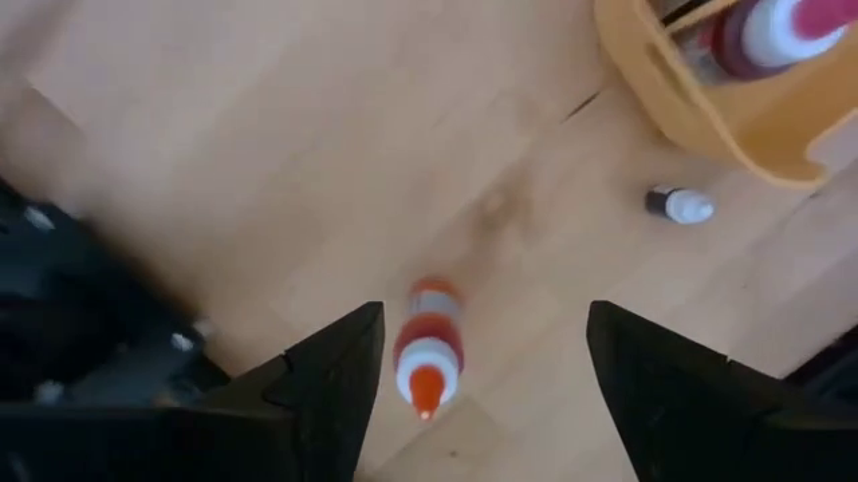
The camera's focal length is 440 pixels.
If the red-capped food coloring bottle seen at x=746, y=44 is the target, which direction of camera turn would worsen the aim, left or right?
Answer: Left.
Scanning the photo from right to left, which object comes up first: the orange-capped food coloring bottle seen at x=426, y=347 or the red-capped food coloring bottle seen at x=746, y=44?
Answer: The red-capped food coloring bottle.
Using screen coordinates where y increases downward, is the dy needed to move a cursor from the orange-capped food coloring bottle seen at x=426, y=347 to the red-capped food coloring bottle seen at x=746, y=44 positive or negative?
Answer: Negative.
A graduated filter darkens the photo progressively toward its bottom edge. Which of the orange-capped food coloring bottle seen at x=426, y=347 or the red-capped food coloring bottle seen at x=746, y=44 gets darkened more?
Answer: The orange-capped food coloring bottle.
